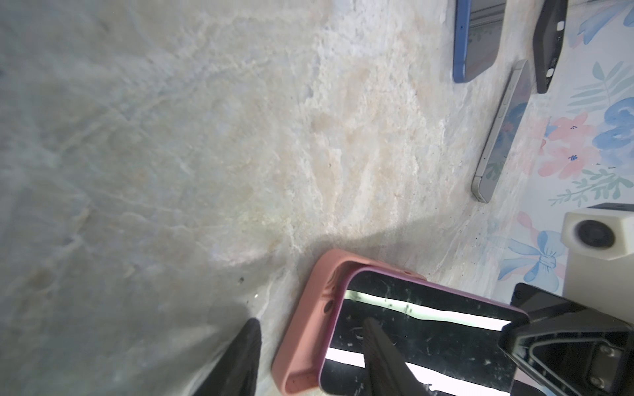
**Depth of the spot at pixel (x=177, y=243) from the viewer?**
Approximately 7.2cm.

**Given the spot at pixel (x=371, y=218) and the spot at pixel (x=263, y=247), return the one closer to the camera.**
The spot at pixel (x=263, y=247).

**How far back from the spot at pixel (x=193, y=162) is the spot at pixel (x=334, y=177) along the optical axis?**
Approximately 4.1cm.

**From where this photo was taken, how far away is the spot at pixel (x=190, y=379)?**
Approximately 8.6cm.

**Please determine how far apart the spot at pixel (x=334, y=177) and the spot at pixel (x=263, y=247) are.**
Approximately 4.6cm.

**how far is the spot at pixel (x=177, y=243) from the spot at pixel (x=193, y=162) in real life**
Approximately 2.5cm.

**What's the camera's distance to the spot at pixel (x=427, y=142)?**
Approximately 16.3cm.

